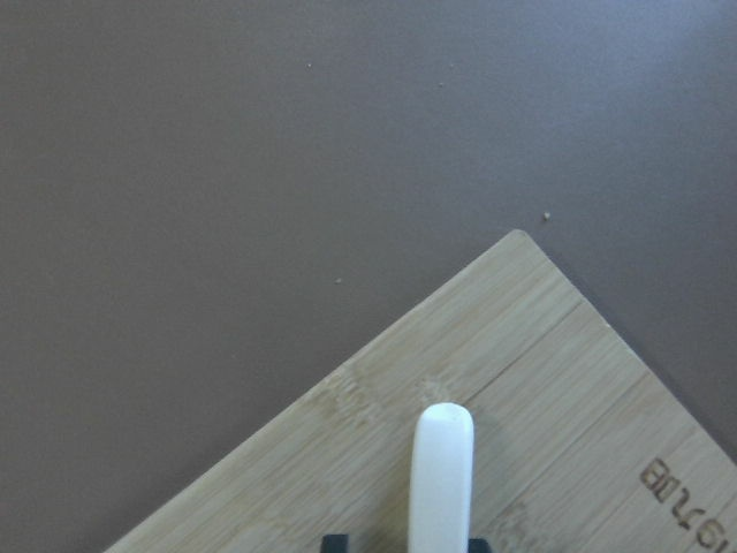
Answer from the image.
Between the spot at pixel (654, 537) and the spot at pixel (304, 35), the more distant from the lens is the spot at pixel (304, 35).
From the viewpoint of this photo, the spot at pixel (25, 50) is 20.7 cm away.
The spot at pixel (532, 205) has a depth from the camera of 20.8 cm.
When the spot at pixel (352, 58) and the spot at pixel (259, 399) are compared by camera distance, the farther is the spot at pixel (352, 58).
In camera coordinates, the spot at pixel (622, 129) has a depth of 22.2 cm.
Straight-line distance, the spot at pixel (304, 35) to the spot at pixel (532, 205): 11.6 cm.
